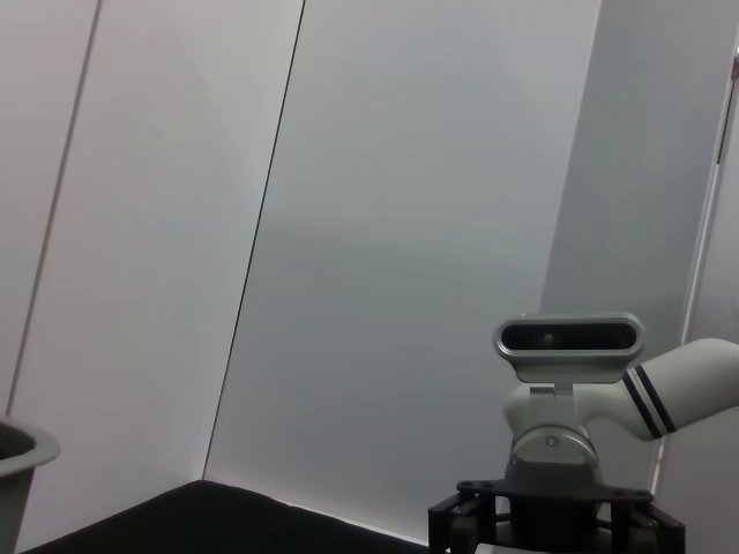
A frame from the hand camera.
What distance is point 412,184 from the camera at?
Its depth is about 883mm.
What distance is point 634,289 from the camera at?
Its depth is about 1127mm.
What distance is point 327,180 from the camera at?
Its depth is about 904mm.
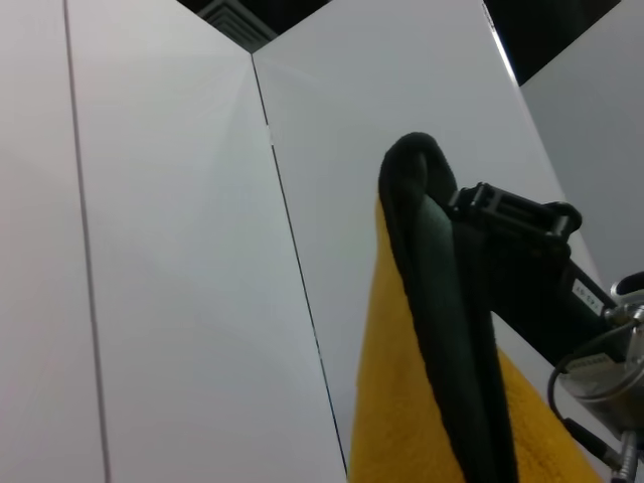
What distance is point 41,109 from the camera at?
Its depth is about 621mm.
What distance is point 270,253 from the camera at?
Its depth is about 844mm.
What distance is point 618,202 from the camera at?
Its depth is about 1210mm.
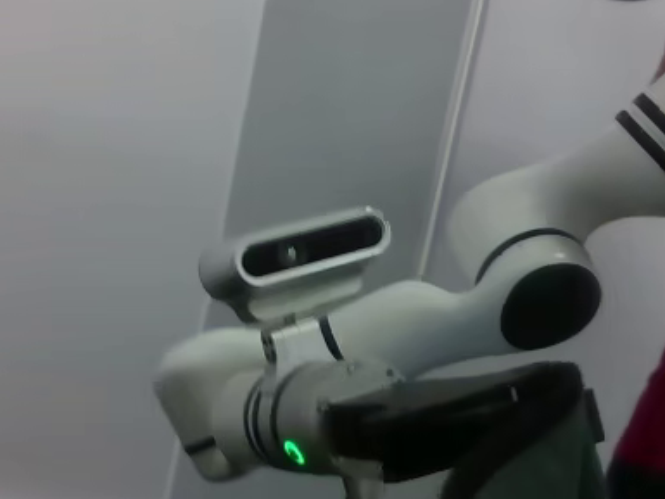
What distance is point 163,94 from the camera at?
Its depth is about 889mm.
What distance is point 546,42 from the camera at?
Its depth is about 1462mm.
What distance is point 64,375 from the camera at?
Its depth is about 892mm.
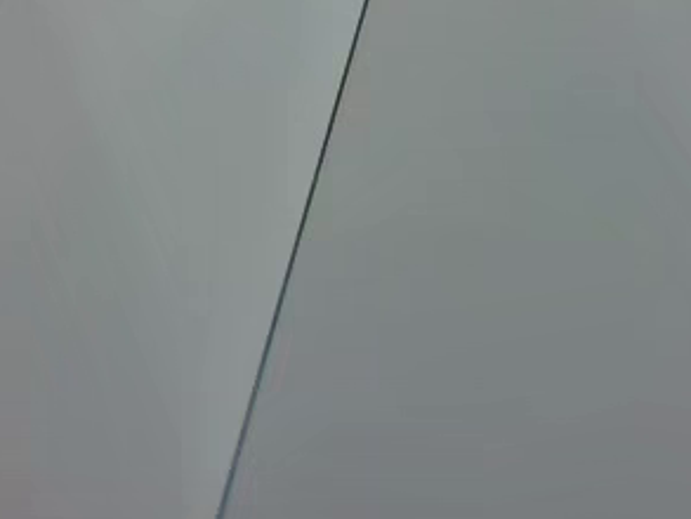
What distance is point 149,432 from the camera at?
Its depth is about 777mm.
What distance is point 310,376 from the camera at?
Its depth is about 886mm.
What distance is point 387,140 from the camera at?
Its depth is about 925mm.
